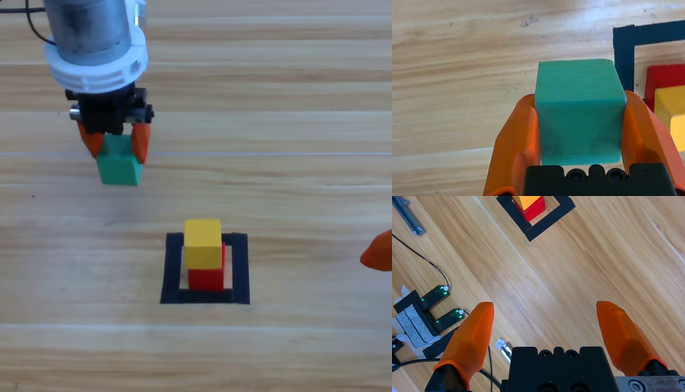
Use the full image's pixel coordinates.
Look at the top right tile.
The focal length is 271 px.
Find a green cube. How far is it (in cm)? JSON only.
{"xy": [578, 110], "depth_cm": 12.2}
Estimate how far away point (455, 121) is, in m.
0.303
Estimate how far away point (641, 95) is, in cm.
29.0
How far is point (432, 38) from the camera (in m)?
0.253
